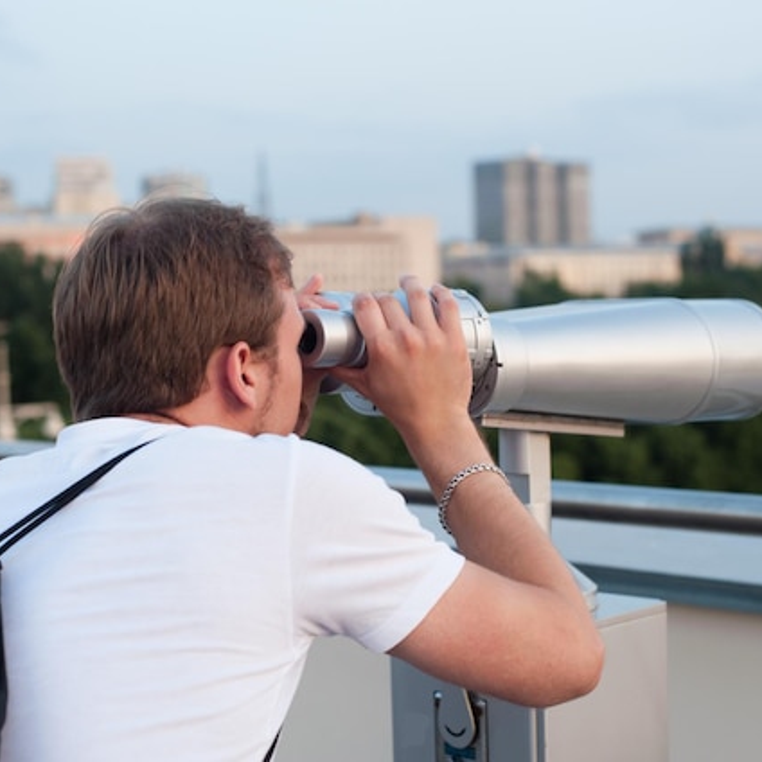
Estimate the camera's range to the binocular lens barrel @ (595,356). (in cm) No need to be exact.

~241 centimeters.

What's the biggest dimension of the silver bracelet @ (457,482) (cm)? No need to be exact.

~7 centimeters.

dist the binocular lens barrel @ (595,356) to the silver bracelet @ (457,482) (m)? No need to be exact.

~0.28 meters.

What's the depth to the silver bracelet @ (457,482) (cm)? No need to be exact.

~220 centimeters.

